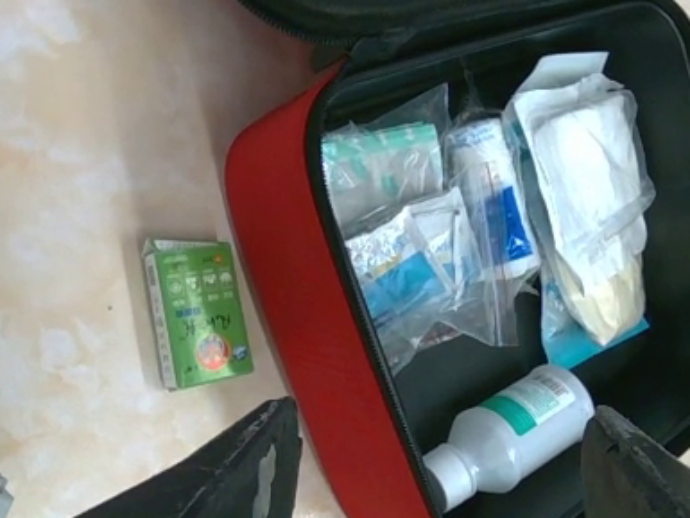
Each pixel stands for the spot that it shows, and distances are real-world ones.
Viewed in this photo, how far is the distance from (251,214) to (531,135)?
0.153m

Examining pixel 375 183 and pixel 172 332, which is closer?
pixel 172 332

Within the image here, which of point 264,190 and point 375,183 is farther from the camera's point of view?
point 375,183

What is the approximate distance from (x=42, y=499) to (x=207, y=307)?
99 millimetres

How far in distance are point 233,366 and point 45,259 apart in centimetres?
8.5

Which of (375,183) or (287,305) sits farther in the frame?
(375,183)

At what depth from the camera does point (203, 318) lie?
33.2 centimetres

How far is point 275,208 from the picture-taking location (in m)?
0.318

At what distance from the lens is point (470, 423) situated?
376 mm

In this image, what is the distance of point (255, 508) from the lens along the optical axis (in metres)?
0.113

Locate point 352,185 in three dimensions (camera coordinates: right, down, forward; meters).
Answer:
(0.004, -0.034, 0.372)

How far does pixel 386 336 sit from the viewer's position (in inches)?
13.99

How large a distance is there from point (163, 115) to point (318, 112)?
9.1cm

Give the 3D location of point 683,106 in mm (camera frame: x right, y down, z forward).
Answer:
(189, -85, 420)

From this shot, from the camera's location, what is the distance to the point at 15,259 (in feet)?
1.039

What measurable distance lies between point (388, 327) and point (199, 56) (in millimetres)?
147

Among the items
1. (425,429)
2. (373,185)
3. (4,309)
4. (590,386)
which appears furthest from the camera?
(590,386)

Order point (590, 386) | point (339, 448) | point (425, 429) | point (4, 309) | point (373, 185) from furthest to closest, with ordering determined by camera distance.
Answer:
point (590, 386), point (425, 429), point (373, 185), point (339, 448), point (4, 309)

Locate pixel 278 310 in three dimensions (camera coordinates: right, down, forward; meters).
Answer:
(-0.028, 0.023, 0.346)

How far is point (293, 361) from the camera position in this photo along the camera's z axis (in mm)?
352

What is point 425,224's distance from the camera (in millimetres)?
372

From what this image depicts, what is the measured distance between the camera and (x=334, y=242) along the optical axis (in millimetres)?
289

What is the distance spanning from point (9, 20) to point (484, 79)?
217mm
